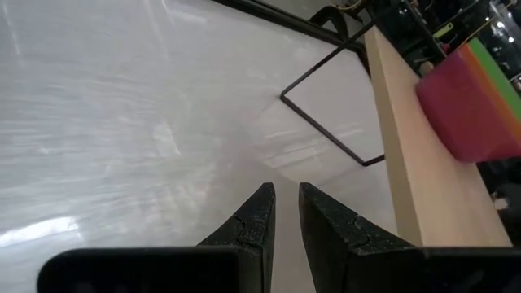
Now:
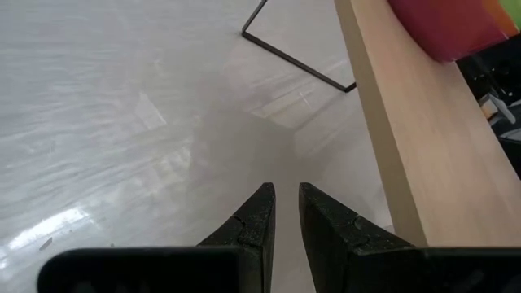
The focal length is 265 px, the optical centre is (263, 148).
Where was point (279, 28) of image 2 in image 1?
[312, 96]
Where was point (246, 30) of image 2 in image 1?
[284, 95]
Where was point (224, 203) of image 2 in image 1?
hidden
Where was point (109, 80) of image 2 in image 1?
[160, 118]
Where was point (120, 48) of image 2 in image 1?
[175, 91]
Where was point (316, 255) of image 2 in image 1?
on the gripper
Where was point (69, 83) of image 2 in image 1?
[128, 115]
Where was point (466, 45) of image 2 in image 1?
[486, 153]
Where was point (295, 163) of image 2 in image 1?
hidden
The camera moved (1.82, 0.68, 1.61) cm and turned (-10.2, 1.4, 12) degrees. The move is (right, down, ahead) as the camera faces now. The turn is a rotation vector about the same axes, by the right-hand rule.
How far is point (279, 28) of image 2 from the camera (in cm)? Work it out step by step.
In image 1: (312, 96)
Lens distortion: small
Corrected for the turn = (312, 96) rotated by (10.2, -1.4, -12) degrees = (290, 36)
Shift in x = 290 - 279 = 11 px
Pixels from centre = 290 - 263 = 27 px
Depth = (focal length × move right - pixels from centre × move ahead) / shift = (265 × 1.82 - 27 × 1.61) / 11 = (482.3 - 43.47) / 11 = 438.83 / 11 = 39.9 cm
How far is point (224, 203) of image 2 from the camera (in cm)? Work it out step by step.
In image 1: hidden, so can't triangulate
Depth by eye ≈ 22.1 cm
